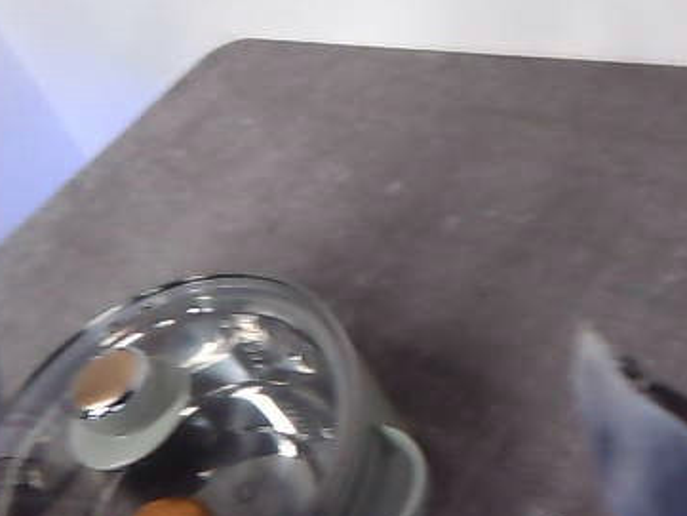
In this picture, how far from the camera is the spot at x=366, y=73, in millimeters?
933

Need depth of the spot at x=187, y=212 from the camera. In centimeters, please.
86.6

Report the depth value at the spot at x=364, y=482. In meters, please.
0.436

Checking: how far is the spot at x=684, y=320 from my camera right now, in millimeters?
579

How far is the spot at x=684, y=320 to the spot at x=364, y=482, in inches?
10.4

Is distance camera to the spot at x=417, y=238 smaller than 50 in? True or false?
True

